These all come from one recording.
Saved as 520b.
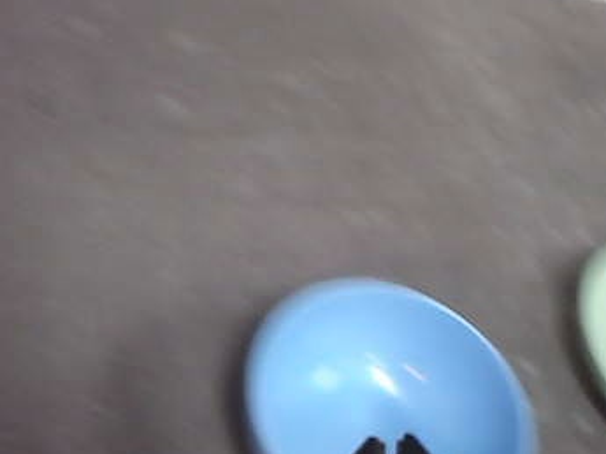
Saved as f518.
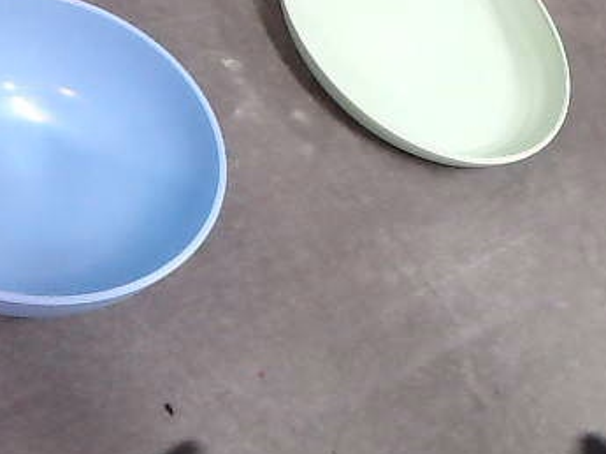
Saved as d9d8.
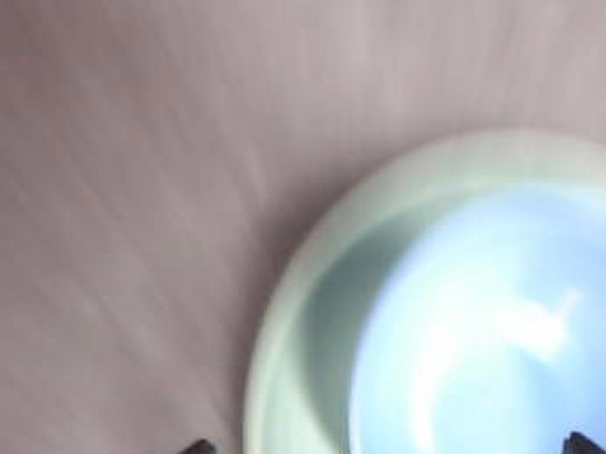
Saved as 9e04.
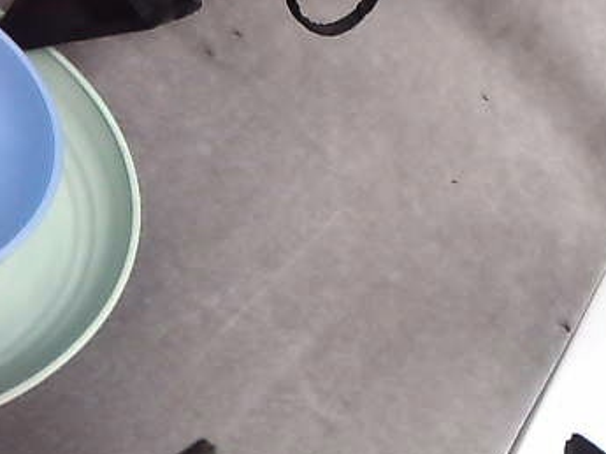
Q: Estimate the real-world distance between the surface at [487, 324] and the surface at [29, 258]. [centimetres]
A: My estimate is 22.8 cm.
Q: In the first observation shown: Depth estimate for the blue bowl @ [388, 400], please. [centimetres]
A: Around 40.2 cm.
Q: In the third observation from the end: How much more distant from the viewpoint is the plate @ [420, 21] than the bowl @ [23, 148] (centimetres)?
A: 15.4 cm behind.
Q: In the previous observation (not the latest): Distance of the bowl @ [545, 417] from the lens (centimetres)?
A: Depth: 30.0 cm.
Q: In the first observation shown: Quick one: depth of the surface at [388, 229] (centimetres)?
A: Roughly 50.9 cm.
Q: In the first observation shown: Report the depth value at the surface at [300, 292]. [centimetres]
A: Depth: 45.2 cm.
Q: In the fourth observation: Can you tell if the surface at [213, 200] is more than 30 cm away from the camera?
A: yes
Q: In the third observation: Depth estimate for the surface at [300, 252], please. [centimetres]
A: 30.7 cm.
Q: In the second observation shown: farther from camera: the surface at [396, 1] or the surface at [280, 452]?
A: the surface at [396, 1]
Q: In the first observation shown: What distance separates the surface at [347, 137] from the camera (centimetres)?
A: The surface at [347, 137] sits about 55.7 cm away.
